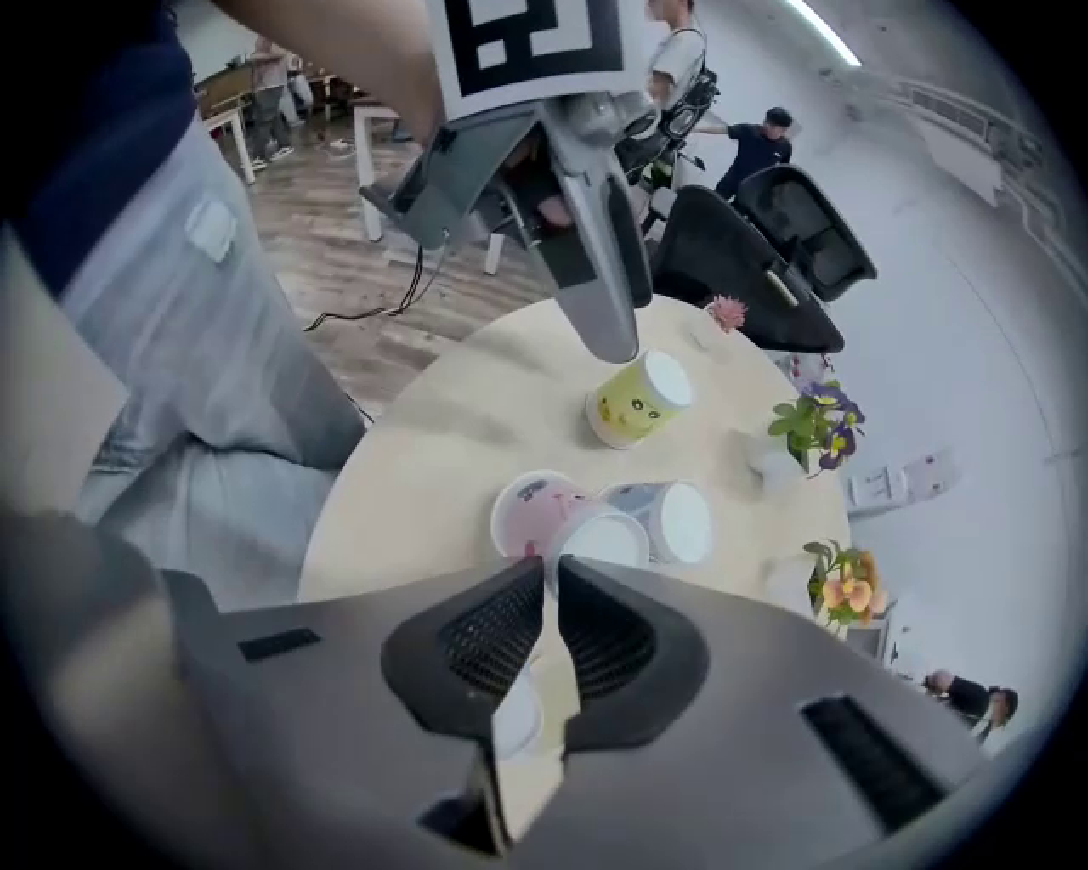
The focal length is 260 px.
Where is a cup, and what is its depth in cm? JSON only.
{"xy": [651, 391], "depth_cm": 17.8}
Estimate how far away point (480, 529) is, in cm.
18.1
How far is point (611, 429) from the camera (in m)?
0.226
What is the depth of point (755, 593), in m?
0.241
